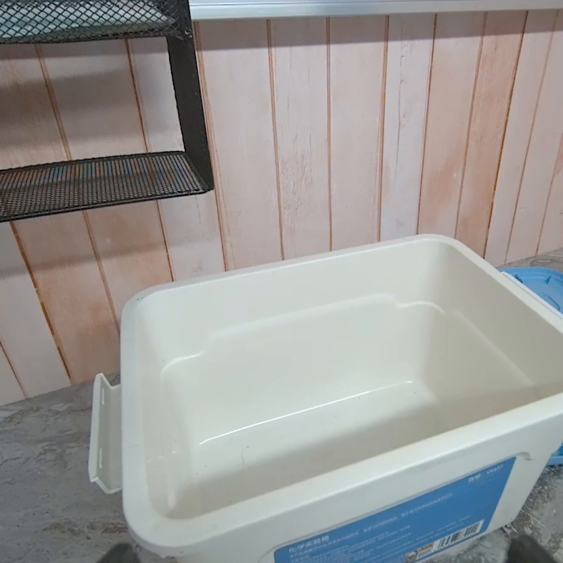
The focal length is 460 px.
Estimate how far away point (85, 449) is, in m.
0.478
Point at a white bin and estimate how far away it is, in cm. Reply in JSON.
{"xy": [354, 396], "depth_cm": 51.9}
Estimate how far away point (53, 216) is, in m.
0.468
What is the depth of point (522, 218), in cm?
75.6
